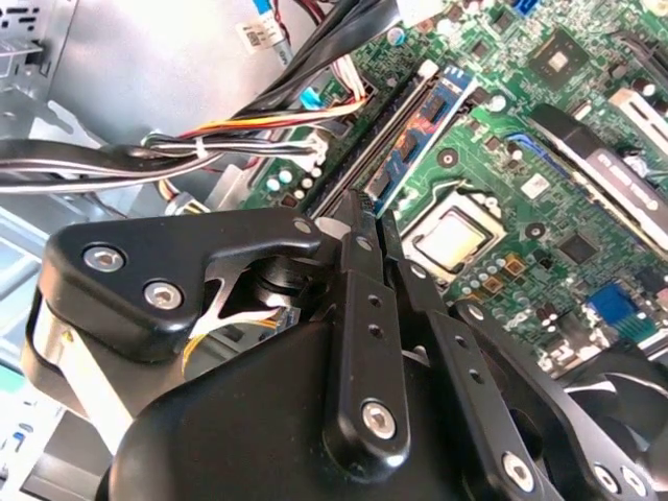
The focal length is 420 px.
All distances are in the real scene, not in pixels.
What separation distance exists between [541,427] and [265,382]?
0.216 feet

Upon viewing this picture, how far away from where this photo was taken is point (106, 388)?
6.8cm

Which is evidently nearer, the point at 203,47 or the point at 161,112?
the point at 203,47

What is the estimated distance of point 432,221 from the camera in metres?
0.258

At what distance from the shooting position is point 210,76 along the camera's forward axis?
9.78 inches

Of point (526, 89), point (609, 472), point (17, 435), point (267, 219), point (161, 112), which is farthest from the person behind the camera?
point (161, 112)

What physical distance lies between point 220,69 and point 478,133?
15.5 cm

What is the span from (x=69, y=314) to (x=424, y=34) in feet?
0.673

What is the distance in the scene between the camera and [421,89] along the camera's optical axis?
0.209 meters

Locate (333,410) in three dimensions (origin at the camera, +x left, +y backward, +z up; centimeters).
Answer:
(0.0, -6.6, -2.6)

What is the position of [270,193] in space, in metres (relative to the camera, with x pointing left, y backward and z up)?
(0.040, -0.265, 0.034)

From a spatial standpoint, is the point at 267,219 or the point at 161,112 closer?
the point at 267,219

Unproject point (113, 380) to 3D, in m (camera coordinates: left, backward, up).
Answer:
(0.037, -0.068, -0.022)

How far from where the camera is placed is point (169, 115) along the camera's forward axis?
26.2cm

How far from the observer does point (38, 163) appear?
0.511 feet

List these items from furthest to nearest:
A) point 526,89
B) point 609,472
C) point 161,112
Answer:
1. point 161,112
2. point 526,89
3. point 609,472

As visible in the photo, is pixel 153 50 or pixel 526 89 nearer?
pixel 526 89

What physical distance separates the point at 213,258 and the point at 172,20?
20.9 centimetres

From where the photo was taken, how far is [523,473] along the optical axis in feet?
0.221

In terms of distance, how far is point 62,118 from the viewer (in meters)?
0.207

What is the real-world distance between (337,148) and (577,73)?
0.430 feet

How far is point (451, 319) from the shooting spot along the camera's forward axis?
0.105m

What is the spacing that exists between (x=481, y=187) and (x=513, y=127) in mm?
38
